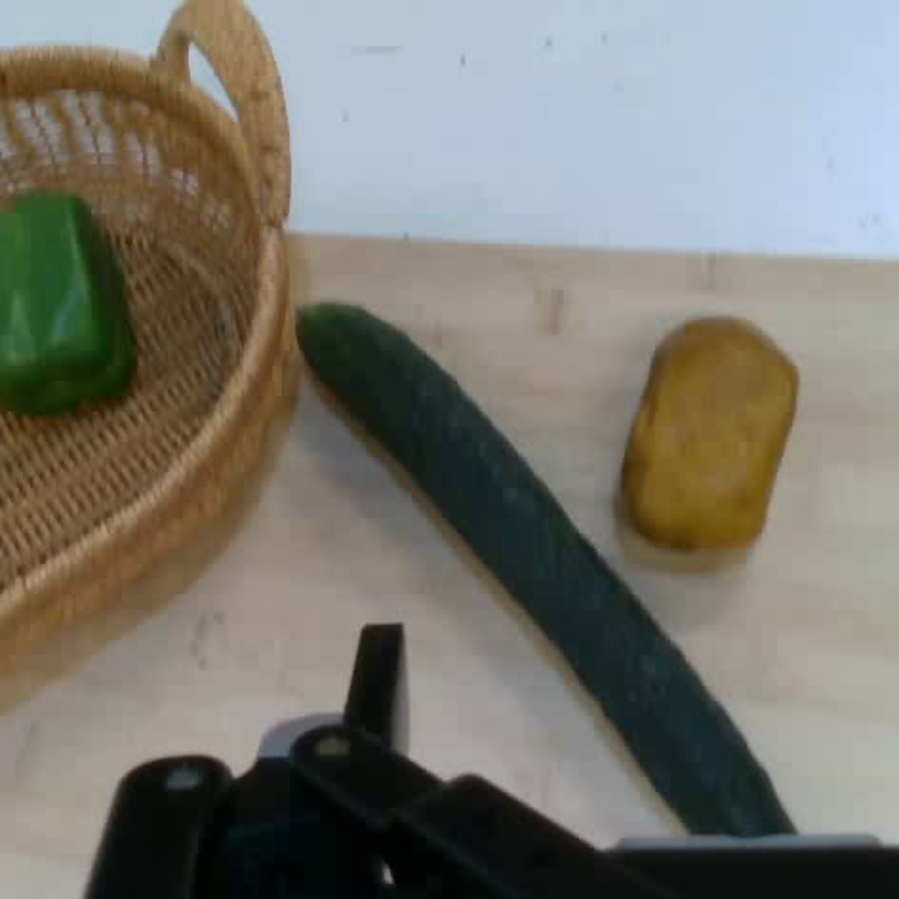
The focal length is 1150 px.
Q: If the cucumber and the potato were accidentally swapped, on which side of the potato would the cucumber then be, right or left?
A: Right
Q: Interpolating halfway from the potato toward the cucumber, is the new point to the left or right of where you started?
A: Left
